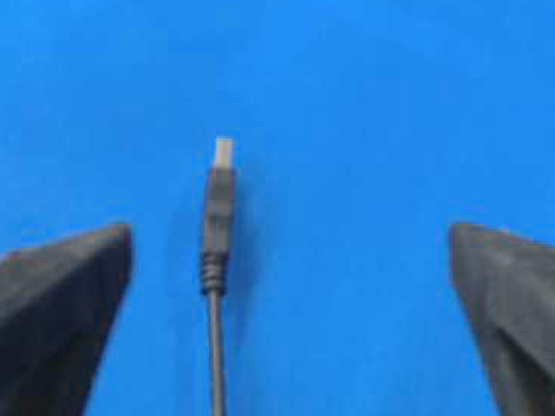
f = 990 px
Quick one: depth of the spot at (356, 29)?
roughly 33.6 cm
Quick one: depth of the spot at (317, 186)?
roughly 29.3 cm
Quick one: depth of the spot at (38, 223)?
roughly 27.3 cm
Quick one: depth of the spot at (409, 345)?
roughly 26.5 cm
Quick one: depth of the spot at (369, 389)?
roughly 25.6 cm
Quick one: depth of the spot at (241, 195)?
roughly 28.8 cm
